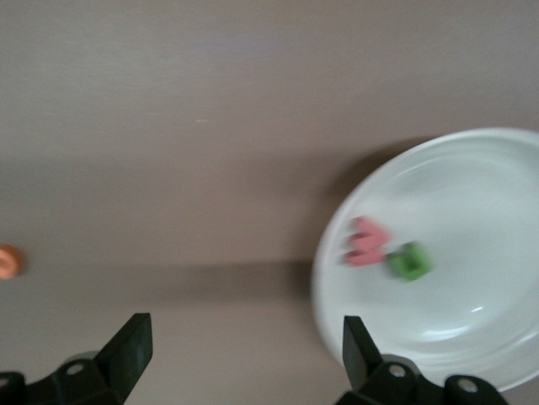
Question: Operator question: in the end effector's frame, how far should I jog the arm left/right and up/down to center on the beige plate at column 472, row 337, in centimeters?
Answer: 16.8cm right, then 5.4cm down

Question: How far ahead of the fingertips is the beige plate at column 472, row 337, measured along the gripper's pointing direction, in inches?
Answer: 3.1in

